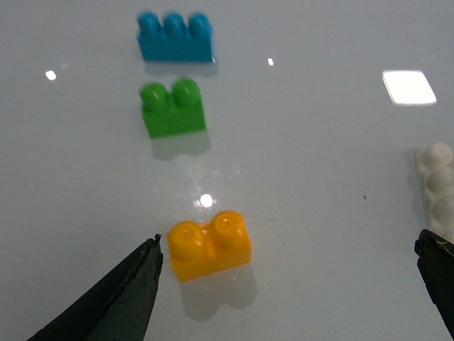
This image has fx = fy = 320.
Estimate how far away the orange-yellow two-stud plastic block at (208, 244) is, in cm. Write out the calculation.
Physical size ≈ 5.9 cm
Endpoints: (170, 255), (247, 234)
Size in the image = √((247 - 170)² + (255 - 234)²) = 80 px
Depth = focal length · physical size / size in the image = 320 · 5.9 / 80 = 23.6 cm
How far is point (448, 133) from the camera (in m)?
0.376
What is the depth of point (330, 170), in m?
0.339
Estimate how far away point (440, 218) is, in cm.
29.1
